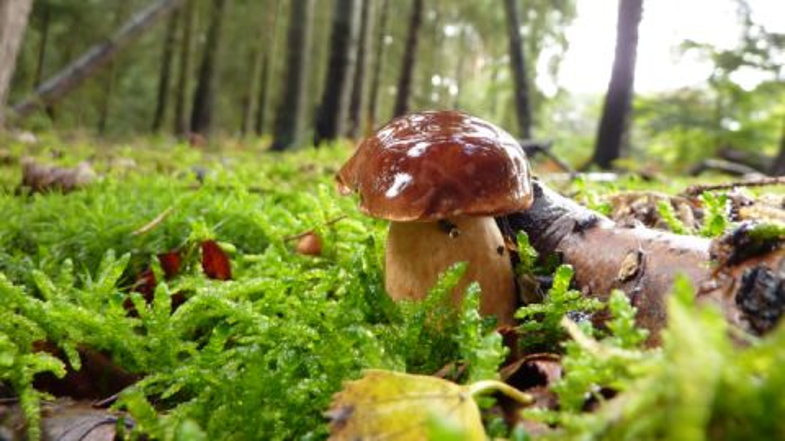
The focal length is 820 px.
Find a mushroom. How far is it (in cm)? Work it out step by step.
Position in the image: (442, 203)
Opposite edges: (403, 116), (501, 324)
Apparent span = √((501 − 403)² + (324 − 116)²) = 230 px
Physical span ≈ 9.0 cm
Distance from the camera = focal length × physical span / apparent span = 820 × 9.0 / 230 = 32.1 cm
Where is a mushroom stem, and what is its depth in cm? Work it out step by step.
Position in the image: (447, 250)
Opposite edges: (386, 247), (512, 276)
Apparent span = √((512 − 386)² + (276 − 247)²) = 129 px
Physical span ≈ 5.5 cm
Distance from the camera = focal length × physical span / apparent span = 820 × 5.5 / 129 = 35.0 cm
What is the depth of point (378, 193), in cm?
31.9
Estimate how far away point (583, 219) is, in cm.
35.0
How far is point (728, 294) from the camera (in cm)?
26.4
